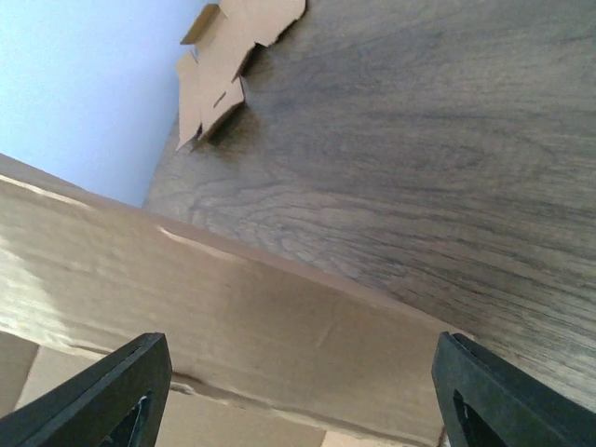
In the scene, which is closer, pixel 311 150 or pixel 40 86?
pixel 311 150

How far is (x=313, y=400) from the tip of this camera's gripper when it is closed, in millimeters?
56

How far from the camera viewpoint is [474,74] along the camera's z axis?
22.4 cm

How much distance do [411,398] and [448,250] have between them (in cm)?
8.7

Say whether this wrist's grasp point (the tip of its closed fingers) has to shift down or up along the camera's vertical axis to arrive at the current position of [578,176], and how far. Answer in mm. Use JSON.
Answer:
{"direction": "up", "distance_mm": 56}

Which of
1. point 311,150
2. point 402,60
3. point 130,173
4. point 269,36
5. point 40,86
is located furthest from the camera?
point 130,173

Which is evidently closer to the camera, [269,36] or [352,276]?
[352,276]

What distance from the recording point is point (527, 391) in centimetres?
6.2

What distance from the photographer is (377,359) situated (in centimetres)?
14.4

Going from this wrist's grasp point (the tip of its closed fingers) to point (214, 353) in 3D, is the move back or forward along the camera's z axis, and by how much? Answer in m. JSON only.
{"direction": "forward", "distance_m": 0.031}

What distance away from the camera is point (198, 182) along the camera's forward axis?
49.2cm

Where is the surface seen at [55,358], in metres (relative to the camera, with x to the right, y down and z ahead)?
(-0.109, 0.061, 0.163)

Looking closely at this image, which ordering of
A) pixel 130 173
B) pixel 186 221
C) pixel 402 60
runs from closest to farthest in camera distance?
1. pixel 402 60
2. pixel 186 221
3. pixel 130 173

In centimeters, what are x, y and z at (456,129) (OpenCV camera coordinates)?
(9.9, -5.8, 22.2)

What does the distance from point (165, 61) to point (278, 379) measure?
0.700 m

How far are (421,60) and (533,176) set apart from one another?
0.410ft

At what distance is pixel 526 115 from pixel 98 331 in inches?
8.81

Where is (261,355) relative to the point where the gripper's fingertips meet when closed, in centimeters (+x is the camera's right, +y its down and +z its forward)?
(-1.4, 1.3, 3.5)

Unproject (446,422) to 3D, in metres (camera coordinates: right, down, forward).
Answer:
(0.037, 0.048, 0.088)

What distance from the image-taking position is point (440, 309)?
0.648 ft

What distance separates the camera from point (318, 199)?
29.9 centimetres

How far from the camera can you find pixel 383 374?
0.478 feet

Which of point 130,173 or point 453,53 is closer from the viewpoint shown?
point 453,53

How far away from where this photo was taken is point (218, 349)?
12.6 cm

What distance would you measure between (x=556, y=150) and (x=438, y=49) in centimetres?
11.6

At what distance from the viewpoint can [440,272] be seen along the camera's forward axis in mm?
204

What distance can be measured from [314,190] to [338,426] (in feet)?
0.642
